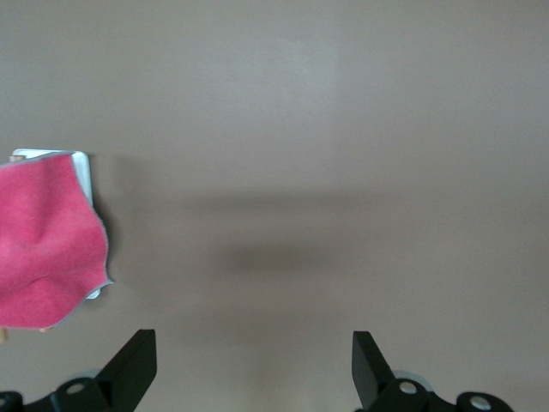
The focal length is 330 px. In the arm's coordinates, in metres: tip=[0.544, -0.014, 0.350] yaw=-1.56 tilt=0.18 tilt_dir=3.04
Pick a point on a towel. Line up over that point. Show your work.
Towel: pixel (52, 232)
Where the gripper would land: (274, 189)
Error right in the image ≈ -0.289 m
Error up in the image ≈ -0.033 m
Image right, in the arm's axes = (cos(yaw), sin(yaw)) = (cos(-1.56), sin(-1.56)) = (0.011, -1.000)
Image up, in the arm's axes = (-sin(yaw), cos(yaw)) = (1.000, 0.011)
Move = error right * image right + error up * image up = -0.289 * (0.011, -1.000) + (-0.033) * (1.000, 0.011) = (-0.036, 0.289) m
Target = tip + move = (0.544, -0.014) + (-0.036, 0.289) = (0.508, 0.275) m
Length of the move = sqrt((-0.036)^2 + 0.289^2) = 0.291 m
Already lined up (within 0.02 m)? 0.291 >= 0.02, so no
